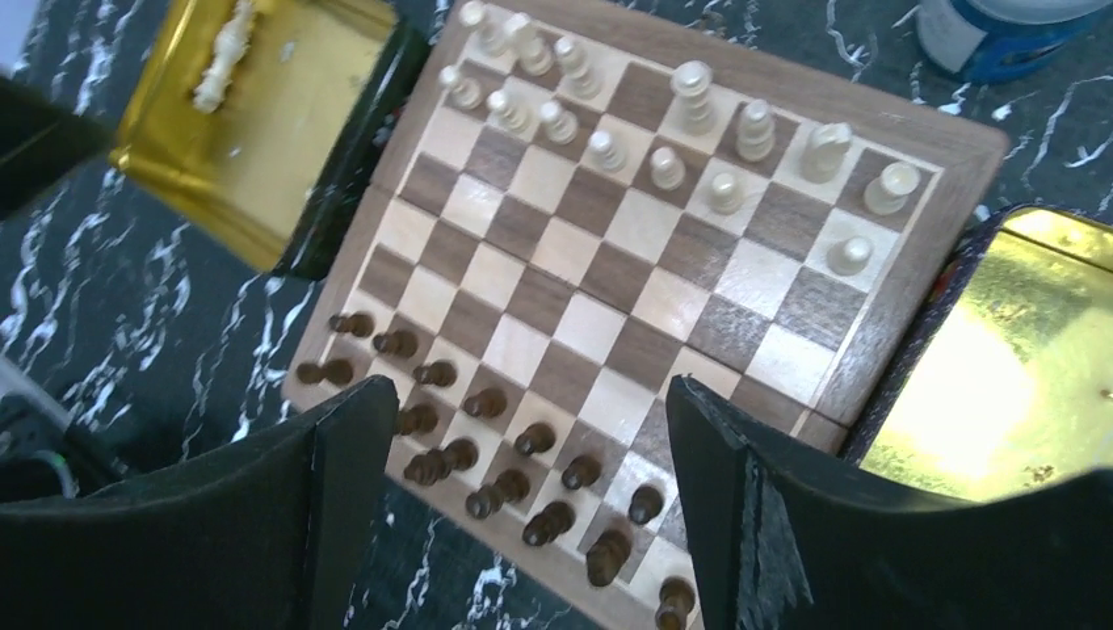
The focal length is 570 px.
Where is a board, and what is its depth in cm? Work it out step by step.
Pixel: (570, 281)
Edge pixels: (473, 535), (748, 50)
Apparent size = √((748 − 473)² + (535 − 50)²) = 558 px
Real size ≈ 28.5 cm
Depth = focal length × real size / apparent size = 570 × 28.5 / 558 = 29.1 cm
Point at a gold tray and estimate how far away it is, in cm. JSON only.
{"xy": [999, 425], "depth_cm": 25.1}
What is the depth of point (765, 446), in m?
0.094
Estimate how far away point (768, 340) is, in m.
0.264
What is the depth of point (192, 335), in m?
0.411
